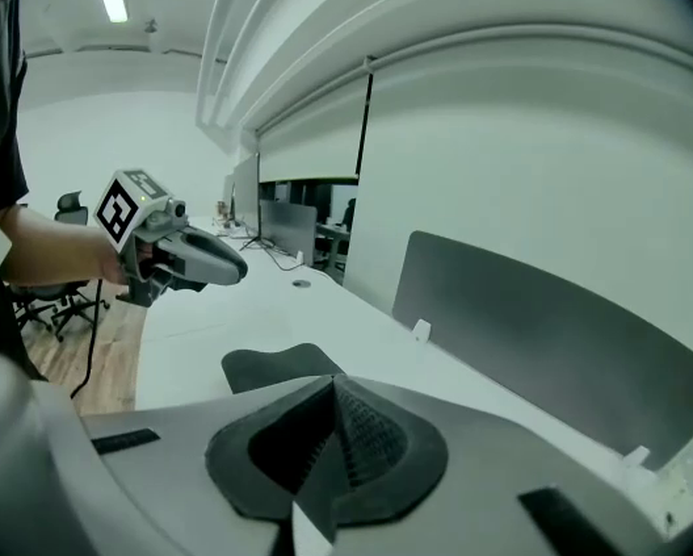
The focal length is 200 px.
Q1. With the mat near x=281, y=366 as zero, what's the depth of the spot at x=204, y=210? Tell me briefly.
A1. The spot at x=204, y=210 is farther by 2039 millimetres.

